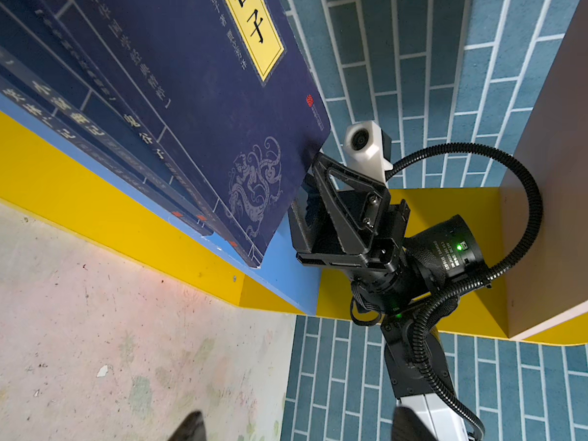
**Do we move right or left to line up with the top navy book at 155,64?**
Left

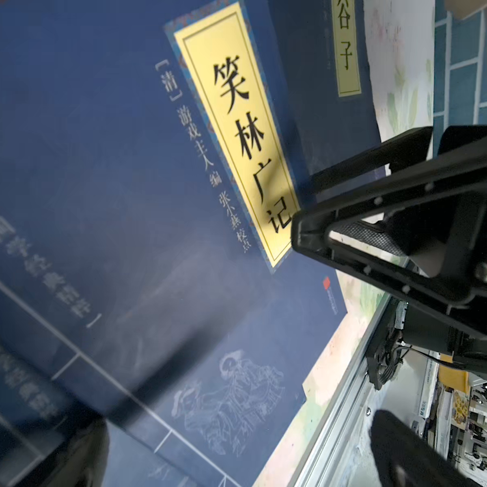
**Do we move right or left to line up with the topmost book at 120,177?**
Left

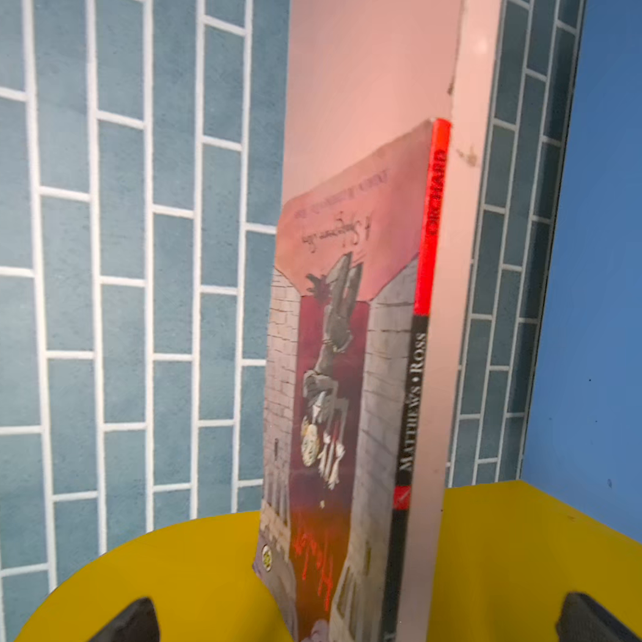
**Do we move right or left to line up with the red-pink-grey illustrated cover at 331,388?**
Left

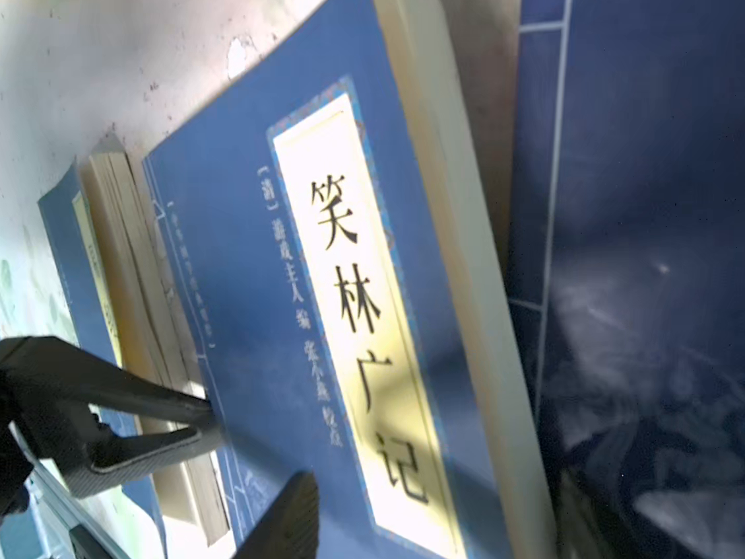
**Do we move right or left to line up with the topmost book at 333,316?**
Left

